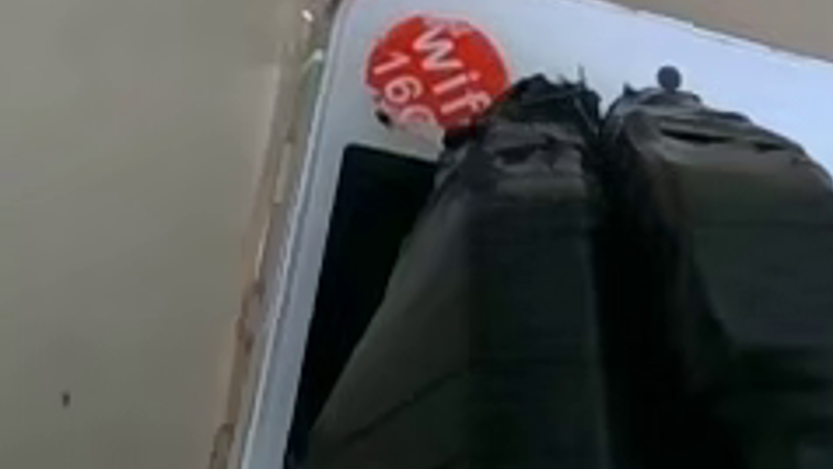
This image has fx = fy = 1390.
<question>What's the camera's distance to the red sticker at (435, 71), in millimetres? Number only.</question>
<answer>106</answer>
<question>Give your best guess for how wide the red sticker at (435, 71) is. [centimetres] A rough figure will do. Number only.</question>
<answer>1</answer>
